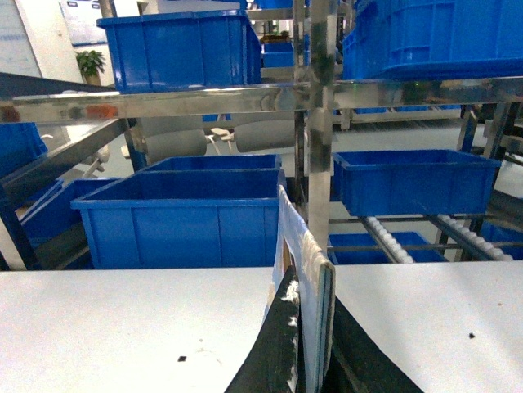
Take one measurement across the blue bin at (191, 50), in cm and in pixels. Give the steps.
Physical size ~ 35.2 cm
Endpoints: (111, 56), (260, 45)
Size in pixels = sqrt((260 - 111)**2 + (56 - 45)**2) = 149 px
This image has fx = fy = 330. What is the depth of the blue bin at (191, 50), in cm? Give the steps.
Depth = focal length * physical size / size in pixels = 330 * 35.2 / 149 = 78.0 cm
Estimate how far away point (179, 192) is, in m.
1.023
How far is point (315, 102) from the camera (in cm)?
51.7
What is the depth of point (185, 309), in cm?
58.0
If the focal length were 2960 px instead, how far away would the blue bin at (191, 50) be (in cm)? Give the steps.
Depth = focal length * physical size / size in pixels = 2960 * 35.2 / 149 = 699.3 cm
